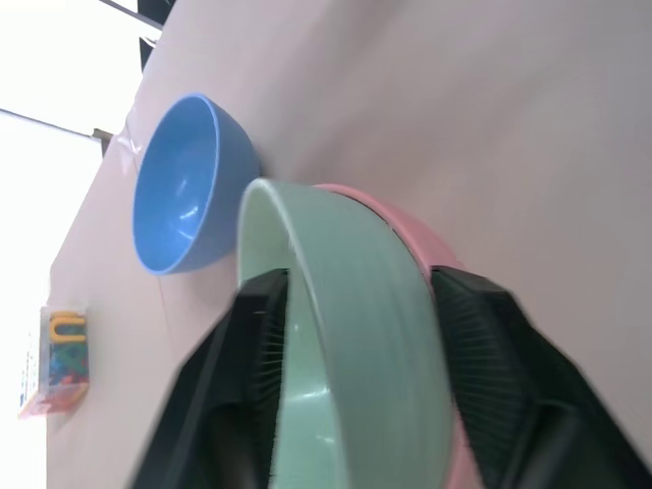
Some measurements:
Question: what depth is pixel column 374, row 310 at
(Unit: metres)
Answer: Somewhere near 0.089 metres.

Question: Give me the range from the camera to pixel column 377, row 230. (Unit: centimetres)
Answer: Estimated at 10.8 centimetres.

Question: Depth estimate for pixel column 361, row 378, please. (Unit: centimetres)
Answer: I'd estimate 8.1 centimetres.

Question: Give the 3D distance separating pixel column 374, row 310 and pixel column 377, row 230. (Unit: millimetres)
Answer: Close to 27 millimetres.

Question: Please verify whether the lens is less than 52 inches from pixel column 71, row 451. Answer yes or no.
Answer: Yes.

